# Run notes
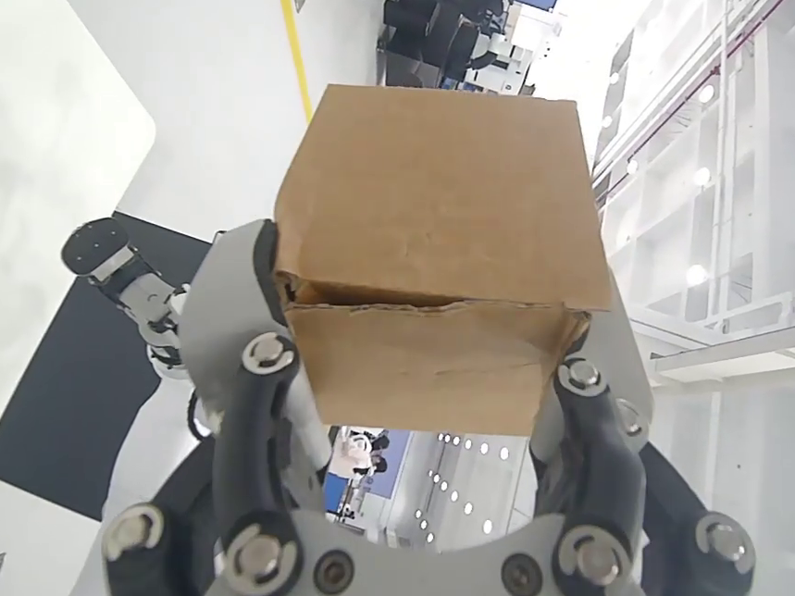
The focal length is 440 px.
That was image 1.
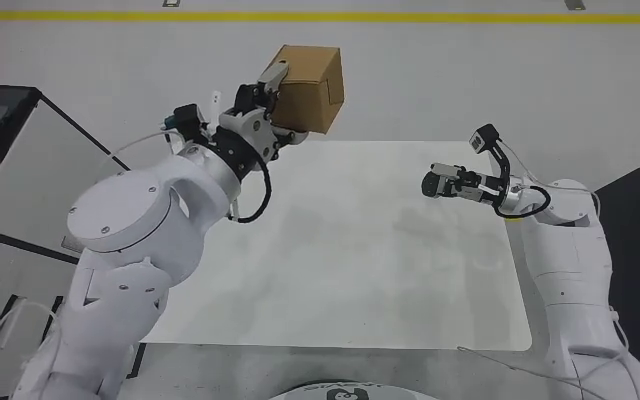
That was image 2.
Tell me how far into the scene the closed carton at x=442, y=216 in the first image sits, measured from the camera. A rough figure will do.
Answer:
105 millimetres
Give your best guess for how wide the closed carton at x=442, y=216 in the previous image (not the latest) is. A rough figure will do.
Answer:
74 millimetres
